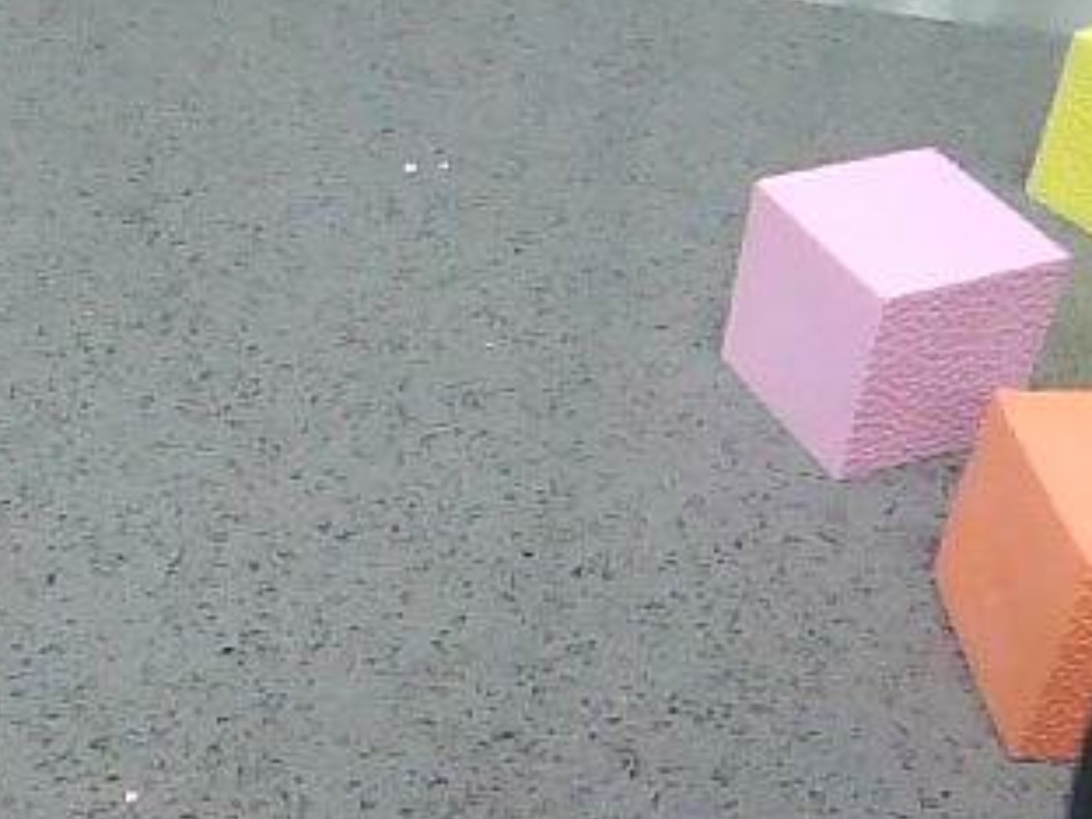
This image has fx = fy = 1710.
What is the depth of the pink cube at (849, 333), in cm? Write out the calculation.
Real size ≈ 8.2 cm
Endpoints: (780, 419), (972, 183)
Size in pixels = √((972 - 780)² + (419 - 183)²) = 304 px
Depth = focal length · real size / size in pixels = 1710 · 8.2 / 304 = 46.1 cm
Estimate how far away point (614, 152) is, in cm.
59.8
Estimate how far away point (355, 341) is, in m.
0.496
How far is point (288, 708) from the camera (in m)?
0.384
